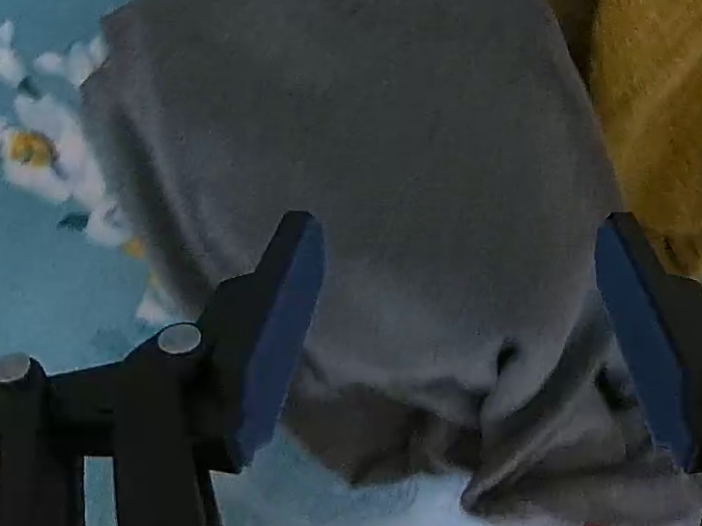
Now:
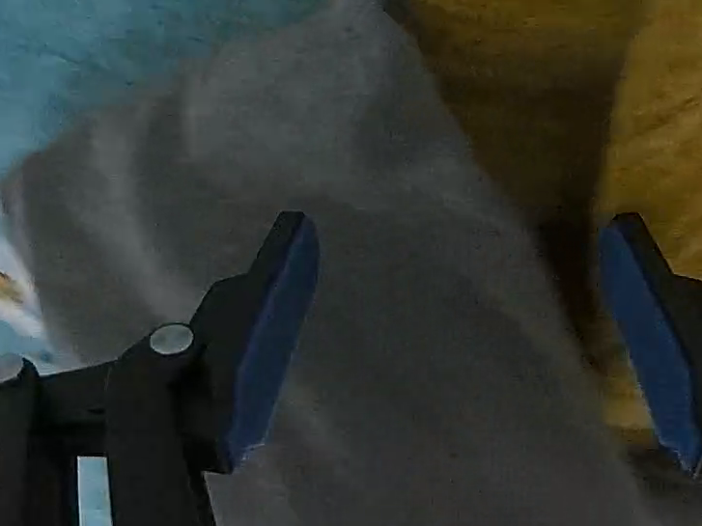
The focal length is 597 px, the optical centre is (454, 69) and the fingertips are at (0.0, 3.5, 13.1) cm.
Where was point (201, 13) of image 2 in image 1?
out of view
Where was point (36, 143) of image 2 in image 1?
[117, 6]
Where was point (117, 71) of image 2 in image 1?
out of view
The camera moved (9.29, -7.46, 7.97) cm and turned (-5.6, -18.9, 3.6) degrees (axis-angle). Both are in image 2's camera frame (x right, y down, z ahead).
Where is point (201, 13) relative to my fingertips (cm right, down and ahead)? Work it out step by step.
Match in image 1: out of view, so can't triangulate
Depth by eye ~ 18.3 cm
Right of the camera ~ -8.3 cm
Down from the camera ~ -1.8 cm
Offset = (right, down, depth) - fingertips = (-8.3, -1.8, 18.3) - (0.0, 3.5, 13.1) = (-8.3, -5.3, 5.2) cm
Is that point where the fingertips would close? no
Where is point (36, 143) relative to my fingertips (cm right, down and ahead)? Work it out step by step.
Match in image 1: (117, 6)
Lens distortion: too large to triangulate
Depth by eye ~ 18.7 cm
Right of the camera ~ -16.1 cm
Down from the camera ~ 2.9 cm
Offset = (right, down, depth) - fingertips = (-16.1, 2.9, 18.7) - (0.0, 3.5, 13.1) = (-16.1, -0.6, 5.6) cm
Is that point where the fingertips would close? no
